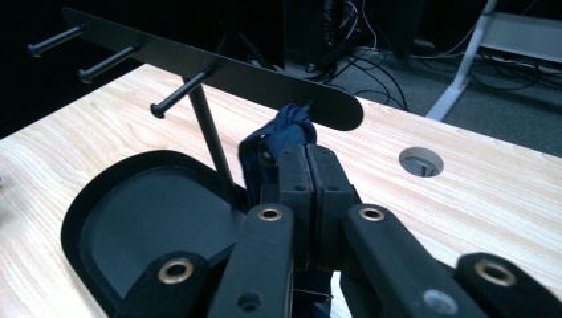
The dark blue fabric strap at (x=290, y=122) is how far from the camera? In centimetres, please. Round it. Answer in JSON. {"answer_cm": 12}
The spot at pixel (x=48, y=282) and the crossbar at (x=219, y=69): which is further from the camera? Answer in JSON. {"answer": "spot at pixel (x=48, y=282)"}
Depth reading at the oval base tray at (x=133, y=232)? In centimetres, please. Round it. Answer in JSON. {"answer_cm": 31}
